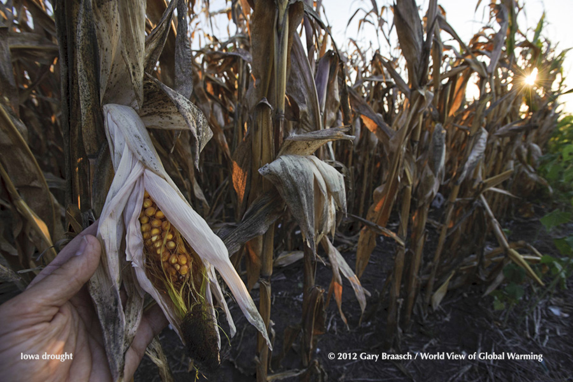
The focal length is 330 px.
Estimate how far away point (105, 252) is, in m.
0.261
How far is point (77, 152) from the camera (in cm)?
29.2
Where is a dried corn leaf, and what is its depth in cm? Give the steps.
Pixel: (169, 202)
Endpoints: (104, 106), (268, 342)
Size in pixels = √((268 - 104)² + (342 - 106)²) = 287 px
Physical size ≈ 22.9 cm
Depth = focal length · physical size / size in pixels = 330 · 22.9 / 287 = 26.3 cm
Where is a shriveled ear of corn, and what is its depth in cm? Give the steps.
Pixel: (166, 242)
Endpoints: (103, 108), (218, 364)
Size in pixels = √((218 - 103)² + (364 - 108)²) = 281 px
Physical size ≈ 23.1 cm
Depth = focal length · physical size / size in pixels = 330 · 23.1 / 281 = 27.1 cm
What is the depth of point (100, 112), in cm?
27.6
